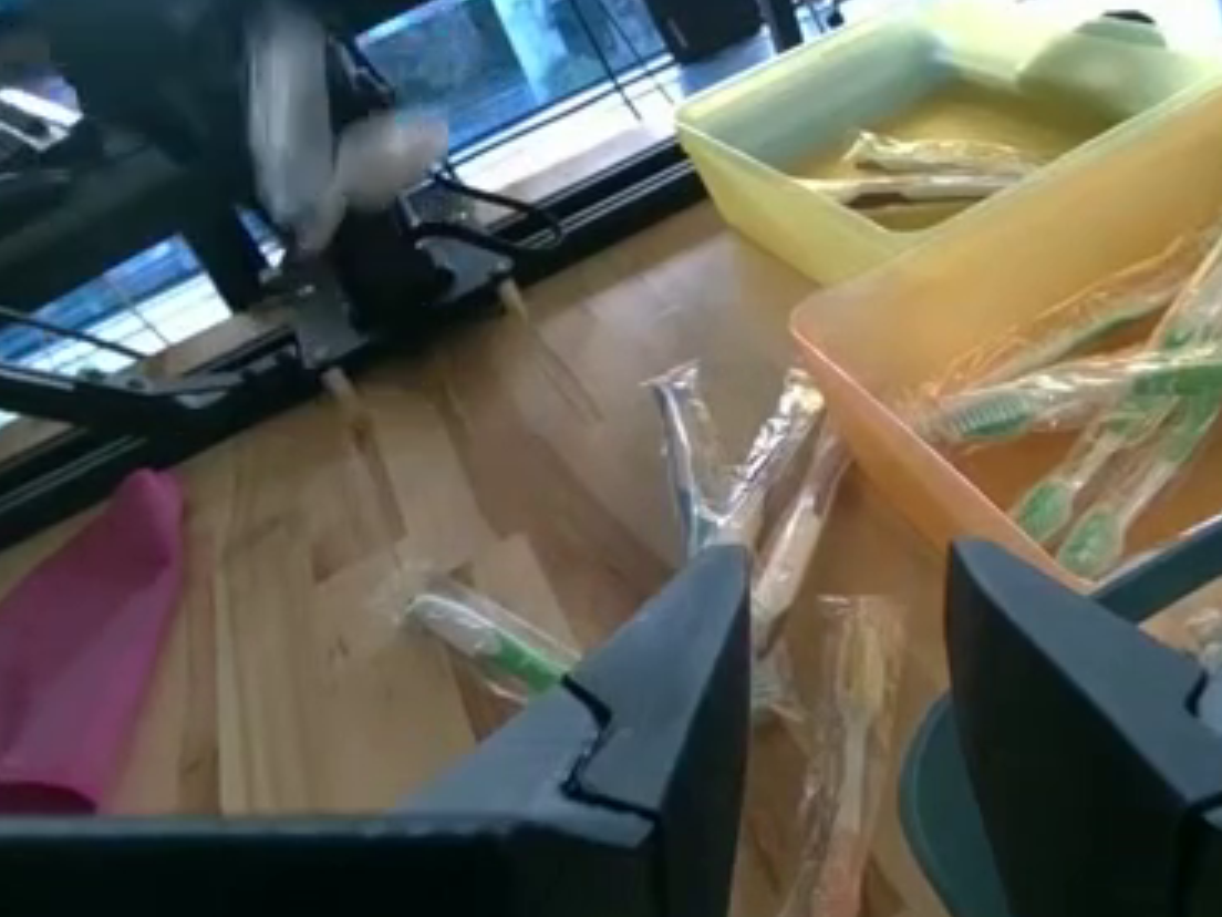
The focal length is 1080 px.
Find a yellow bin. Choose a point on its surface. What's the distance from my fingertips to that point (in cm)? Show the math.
Where the fingertips would meet: at (866, 576), depth ≈ 10.9 cm
Yellow bin: at (958, 68), depth ≈ 64.7 cm
Ahead = object depth - fingertip depth = 64.7 - 10.9 = 53.8 cm
Right of the fingertips ≈ 10.7 cm
Down from the fingertips ≈ -21.4 cm
Distance = √(ahead² + right² + down²) = √(53.8² + 10.7² + (-21.4)²) = 58.9 cm
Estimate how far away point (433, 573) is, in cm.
43.6
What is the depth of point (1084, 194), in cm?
41.8
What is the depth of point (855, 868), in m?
0.278
